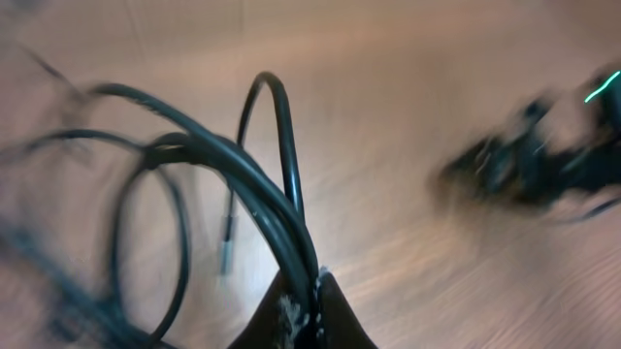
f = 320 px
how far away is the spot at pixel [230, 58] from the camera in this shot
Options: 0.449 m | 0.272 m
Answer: 0.449 m
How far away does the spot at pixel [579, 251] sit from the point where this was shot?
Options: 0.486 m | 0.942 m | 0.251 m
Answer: 0.486 m
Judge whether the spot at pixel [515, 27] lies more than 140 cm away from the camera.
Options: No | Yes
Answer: No
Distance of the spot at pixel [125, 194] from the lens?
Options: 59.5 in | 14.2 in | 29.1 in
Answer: 14.2 in
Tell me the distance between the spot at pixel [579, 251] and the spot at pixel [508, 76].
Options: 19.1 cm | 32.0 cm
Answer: 32.0 cm
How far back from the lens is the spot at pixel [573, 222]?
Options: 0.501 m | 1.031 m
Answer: 0.501 m
